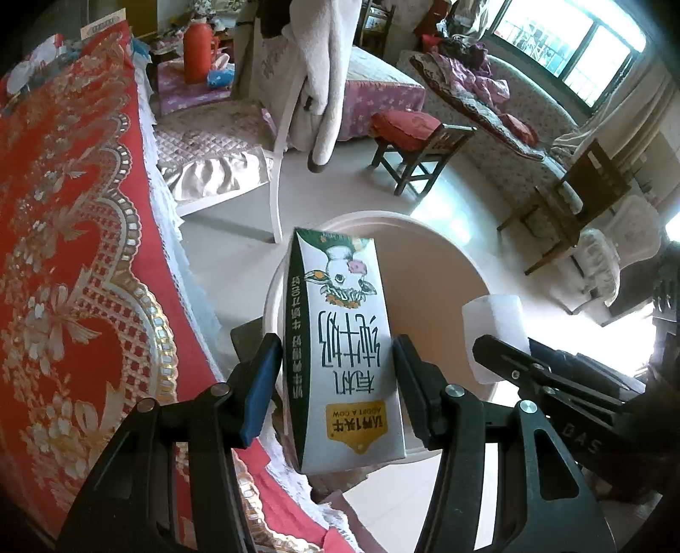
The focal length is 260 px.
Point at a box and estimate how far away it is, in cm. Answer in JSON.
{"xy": [341, 400], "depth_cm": 9.7}
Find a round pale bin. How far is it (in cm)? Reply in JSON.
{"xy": [430, 279], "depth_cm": 34.6}
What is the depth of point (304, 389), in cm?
9.6
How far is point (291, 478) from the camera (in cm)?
19.3
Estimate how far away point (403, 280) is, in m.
0.381
